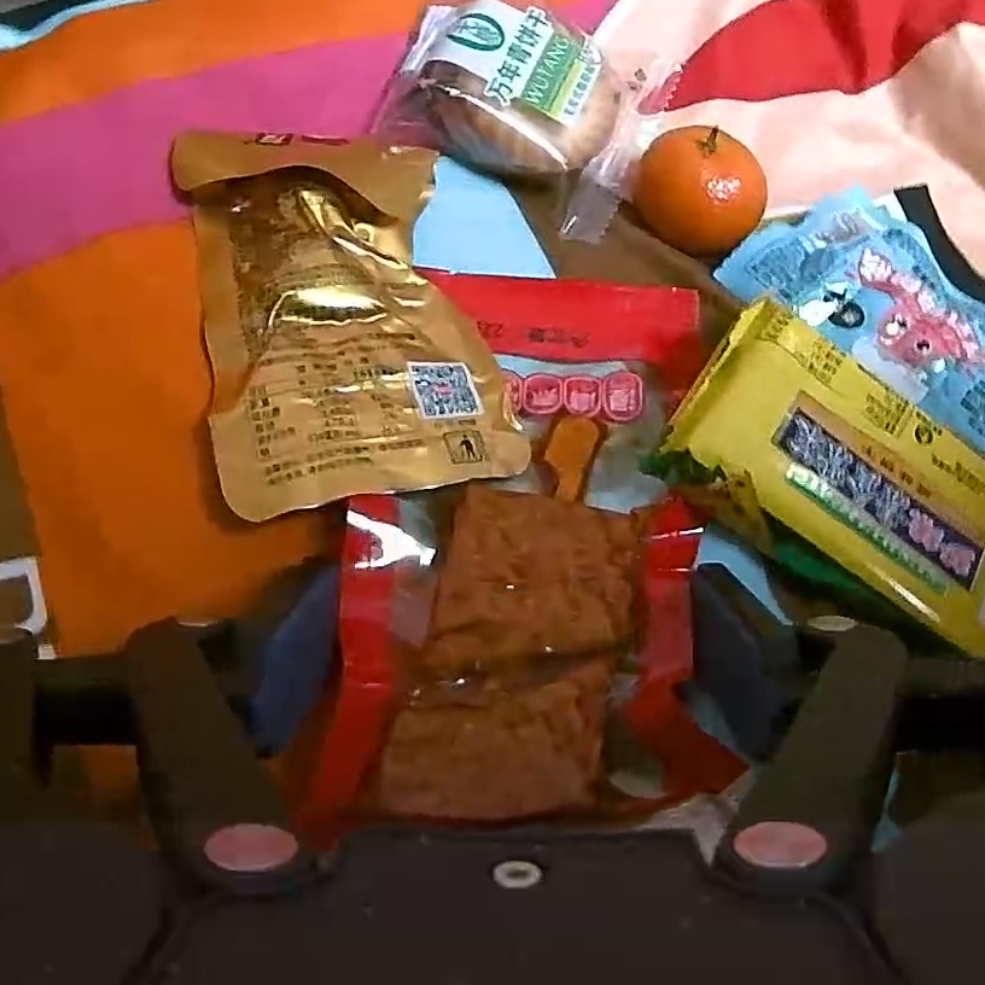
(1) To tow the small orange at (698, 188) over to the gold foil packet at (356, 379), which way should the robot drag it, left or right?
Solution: Left
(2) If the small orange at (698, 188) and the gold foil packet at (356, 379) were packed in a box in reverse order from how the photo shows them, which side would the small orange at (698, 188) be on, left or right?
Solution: Left
